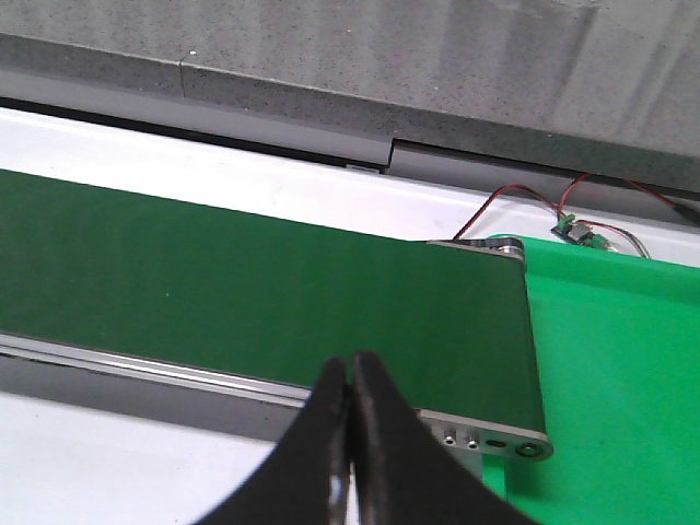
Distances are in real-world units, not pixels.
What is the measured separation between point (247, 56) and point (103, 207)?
0.249 metres

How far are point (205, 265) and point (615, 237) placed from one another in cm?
41.7

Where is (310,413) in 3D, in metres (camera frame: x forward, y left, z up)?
(0.087, 0.006, -0.026)

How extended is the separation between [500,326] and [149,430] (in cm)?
24.6

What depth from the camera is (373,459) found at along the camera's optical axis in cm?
7.5

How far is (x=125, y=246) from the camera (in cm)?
38.7

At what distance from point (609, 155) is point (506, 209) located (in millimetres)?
110

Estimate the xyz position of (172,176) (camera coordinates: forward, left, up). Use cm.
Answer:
(56.1, 18.1, 7.6)

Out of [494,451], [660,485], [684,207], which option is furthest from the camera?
[684,207]

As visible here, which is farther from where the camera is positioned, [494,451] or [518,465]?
[518,465]

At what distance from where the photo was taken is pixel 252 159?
0.599 meters

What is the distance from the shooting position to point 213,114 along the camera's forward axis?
585 mm

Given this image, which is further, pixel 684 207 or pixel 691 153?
pixel 684 207

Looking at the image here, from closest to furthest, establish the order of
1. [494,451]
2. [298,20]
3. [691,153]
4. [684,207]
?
[494,451], [691,153], [684,207], [298,20]

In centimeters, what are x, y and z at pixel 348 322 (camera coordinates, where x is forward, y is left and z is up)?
(35.9, -0.1, -4.8)

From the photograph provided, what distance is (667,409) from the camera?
0.410 meters

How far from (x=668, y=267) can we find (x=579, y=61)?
0.304 metres

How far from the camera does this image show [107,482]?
1.094ft

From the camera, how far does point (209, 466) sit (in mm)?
348

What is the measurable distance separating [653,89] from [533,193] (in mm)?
200

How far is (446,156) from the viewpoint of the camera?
58.1 centimetres

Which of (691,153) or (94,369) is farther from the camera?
(691,153)

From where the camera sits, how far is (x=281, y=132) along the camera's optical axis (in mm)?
593
